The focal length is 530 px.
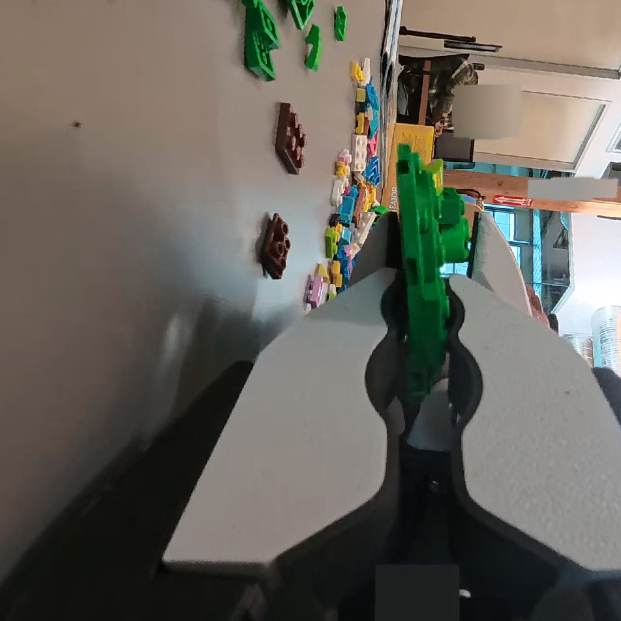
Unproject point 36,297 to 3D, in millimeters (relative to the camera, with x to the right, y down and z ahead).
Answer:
(-34, -2, 79)

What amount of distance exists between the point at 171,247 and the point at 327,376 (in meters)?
0.044

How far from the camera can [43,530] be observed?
8.6 cm

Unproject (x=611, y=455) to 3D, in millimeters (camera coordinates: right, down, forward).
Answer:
(45, 22, 69)

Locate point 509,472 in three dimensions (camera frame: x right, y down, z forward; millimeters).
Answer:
(29, 23, 70)

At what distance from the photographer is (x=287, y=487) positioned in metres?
0.075

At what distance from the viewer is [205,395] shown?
0.305ft

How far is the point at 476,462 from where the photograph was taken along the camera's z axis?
0.238 feet

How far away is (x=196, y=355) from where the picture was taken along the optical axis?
13.3 centimetres

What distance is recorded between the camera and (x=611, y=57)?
4.038m

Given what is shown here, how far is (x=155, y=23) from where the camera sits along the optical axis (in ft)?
0.329

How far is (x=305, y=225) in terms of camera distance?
9.48 inches

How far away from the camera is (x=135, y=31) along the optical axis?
0.311 ft
